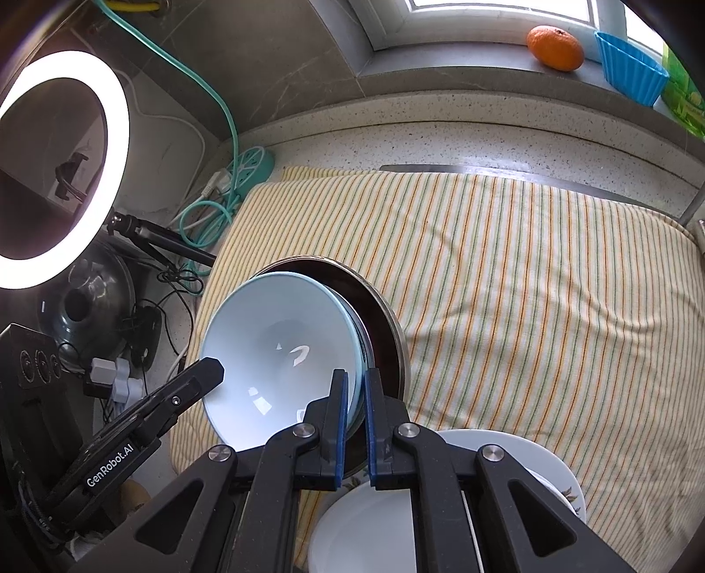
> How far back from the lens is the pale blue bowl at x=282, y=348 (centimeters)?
16.7 cm.
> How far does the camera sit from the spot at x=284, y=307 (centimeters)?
16.0 cm.
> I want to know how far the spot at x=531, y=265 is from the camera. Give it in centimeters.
18.0 cm.
